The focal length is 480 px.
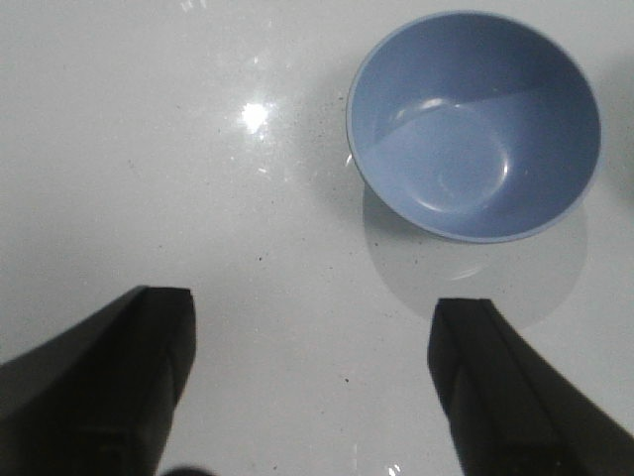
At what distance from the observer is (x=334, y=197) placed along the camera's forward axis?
1.011ft

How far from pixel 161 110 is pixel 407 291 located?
20.1 cm

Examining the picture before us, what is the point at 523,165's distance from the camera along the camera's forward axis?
0.981 feet

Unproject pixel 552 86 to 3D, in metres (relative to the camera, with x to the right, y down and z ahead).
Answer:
(0.135, -0.074, 0.282)

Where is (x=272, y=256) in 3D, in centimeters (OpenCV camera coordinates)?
(-2.8, 2.5, 29.8)

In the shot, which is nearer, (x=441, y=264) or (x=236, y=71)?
(x=441, y=264)

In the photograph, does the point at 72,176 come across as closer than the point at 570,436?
No

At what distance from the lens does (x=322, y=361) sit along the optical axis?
0.911 feet

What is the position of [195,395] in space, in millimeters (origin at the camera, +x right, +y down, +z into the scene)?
(-68, 100, 273)

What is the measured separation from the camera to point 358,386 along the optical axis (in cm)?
27.3

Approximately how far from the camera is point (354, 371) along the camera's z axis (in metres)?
0.276

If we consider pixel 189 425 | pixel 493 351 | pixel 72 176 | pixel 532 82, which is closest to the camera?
pixel 493 351

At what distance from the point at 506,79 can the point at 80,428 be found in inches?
11.67

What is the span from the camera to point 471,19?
11.05 inches

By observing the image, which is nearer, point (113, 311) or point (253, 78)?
point (113, 311)

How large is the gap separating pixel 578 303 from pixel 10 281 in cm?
33.8

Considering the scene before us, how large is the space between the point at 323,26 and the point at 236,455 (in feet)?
0.923

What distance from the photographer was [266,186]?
311 mm

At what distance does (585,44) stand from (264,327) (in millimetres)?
288

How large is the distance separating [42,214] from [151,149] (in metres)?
0.078

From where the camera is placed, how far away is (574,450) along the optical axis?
0.069 meters

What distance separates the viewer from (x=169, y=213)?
12.09 inches

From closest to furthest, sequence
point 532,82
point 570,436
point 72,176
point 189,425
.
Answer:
point 570,436, point 189,425, point 532,82, point 72,176
